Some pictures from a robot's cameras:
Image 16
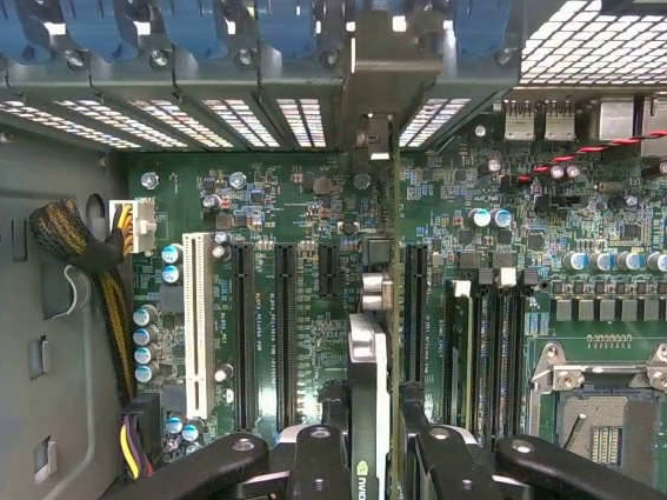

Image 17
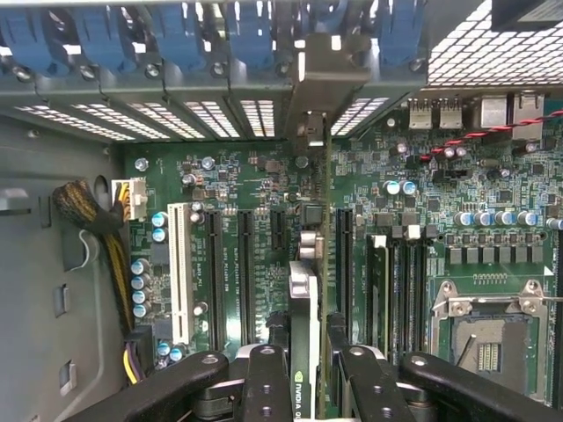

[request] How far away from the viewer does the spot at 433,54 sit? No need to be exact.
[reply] 0.14 m
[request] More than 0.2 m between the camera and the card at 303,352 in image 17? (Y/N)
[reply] N
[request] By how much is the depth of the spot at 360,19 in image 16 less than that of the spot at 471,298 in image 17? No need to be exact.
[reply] 0.11 m
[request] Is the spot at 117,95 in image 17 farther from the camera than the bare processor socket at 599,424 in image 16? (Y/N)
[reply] N
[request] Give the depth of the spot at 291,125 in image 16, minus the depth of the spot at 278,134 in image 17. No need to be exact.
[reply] -0.04 m
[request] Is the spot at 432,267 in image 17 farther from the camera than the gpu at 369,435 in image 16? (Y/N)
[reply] Y
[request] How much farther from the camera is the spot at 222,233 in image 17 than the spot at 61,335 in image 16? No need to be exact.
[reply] 0.04 m
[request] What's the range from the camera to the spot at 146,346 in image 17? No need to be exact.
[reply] 0.21 m
